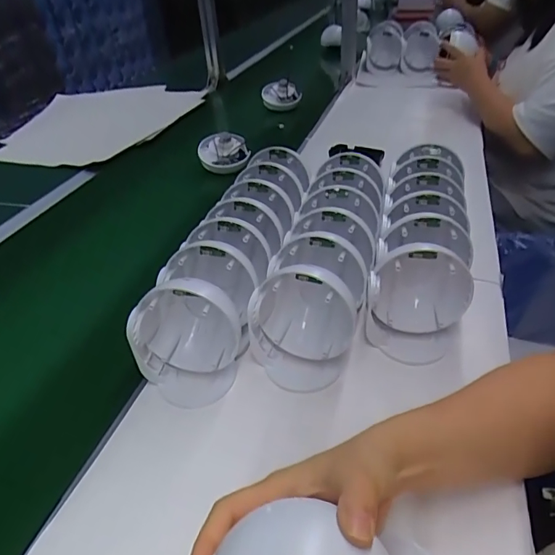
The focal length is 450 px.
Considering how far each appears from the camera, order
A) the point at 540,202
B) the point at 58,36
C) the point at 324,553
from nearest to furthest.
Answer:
1. the point at 324,553
2. the point at 540,202
3. the point at 58,36

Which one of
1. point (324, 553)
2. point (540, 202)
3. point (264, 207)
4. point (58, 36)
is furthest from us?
point (58, 36)

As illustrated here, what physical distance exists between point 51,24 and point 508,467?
263.5 centimetres

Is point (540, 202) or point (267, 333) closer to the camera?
point (267, 333)

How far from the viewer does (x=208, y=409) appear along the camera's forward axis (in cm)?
47.7

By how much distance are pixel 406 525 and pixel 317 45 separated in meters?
1.429

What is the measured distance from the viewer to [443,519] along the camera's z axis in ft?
1.215

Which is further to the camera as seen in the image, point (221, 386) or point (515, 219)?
point (515, 219)

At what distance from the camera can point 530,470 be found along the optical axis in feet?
1.209

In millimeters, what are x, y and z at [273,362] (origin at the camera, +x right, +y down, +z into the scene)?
(-5, 97, 511)

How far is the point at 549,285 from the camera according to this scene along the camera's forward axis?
0.901 m

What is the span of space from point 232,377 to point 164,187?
82.6 centimetres

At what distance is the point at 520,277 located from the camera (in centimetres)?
89.9

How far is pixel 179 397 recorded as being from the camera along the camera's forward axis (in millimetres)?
480

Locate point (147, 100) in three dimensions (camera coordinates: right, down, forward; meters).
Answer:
(-0.399, -0.540, 1.374)

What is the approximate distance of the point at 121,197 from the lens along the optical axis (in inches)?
45.63

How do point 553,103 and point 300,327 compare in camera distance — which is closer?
point 300,327

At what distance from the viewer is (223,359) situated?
0.478 m

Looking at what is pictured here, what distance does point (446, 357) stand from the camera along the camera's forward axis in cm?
50.0

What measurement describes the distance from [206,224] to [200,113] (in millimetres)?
766

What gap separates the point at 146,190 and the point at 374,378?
88.4 cm

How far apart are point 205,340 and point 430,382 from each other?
0.838 feet

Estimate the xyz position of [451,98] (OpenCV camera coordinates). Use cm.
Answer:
(39.9, -41.0, 103.1)
